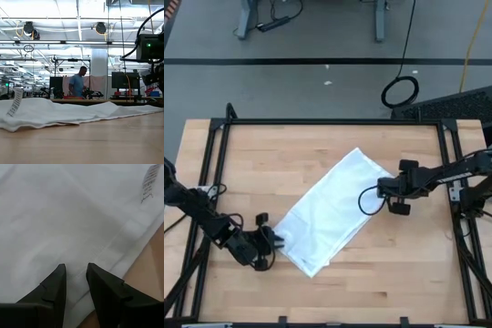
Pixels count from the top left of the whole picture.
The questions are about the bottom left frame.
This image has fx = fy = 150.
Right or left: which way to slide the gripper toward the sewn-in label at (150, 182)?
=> right
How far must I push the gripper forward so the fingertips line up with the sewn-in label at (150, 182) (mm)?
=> 48
